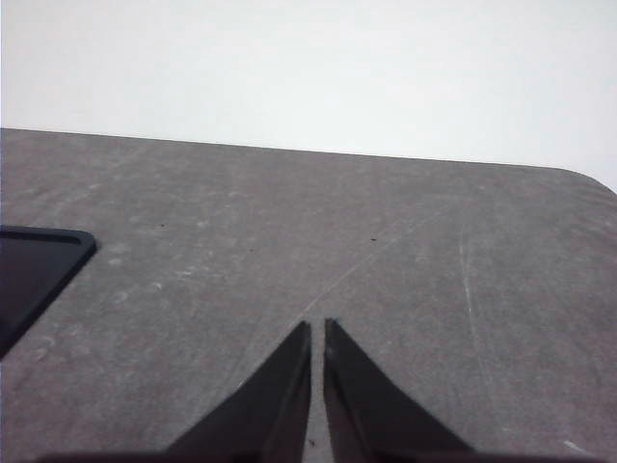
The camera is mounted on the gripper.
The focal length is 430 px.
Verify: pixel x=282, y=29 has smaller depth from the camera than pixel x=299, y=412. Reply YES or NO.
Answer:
NO
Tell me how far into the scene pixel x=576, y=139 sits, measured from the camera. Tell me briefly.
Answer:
That's 27.5 in.
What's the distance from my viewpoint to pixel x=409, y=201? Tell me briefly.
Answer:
Around 22.6 in.
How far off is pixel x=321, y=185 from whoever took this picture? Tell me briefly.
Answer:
That's 23.6 in.
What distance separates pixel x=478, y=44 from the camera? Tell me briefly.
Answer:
About 25.2 in.
